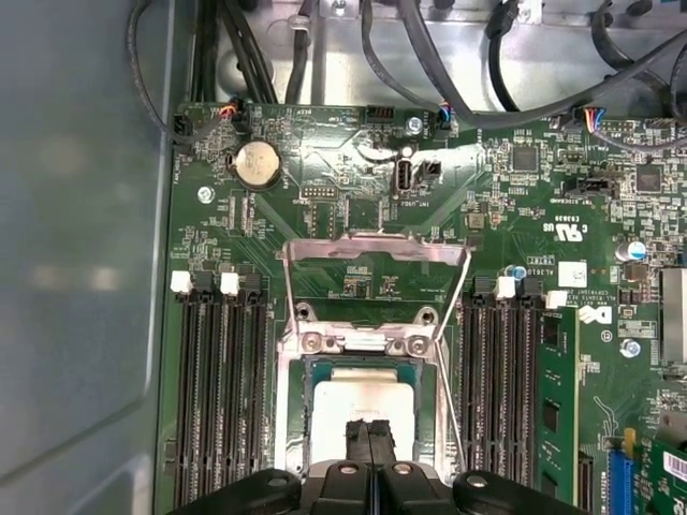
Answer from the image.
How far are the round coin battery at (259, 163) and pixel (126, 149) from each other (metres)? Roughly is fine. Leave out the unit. 0.05
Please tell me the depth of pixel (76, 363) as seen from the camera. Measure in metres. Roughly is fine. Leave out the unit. 0.13
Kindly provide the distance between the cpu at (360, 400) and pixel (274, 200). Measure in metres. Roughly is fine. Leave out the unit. 0.10
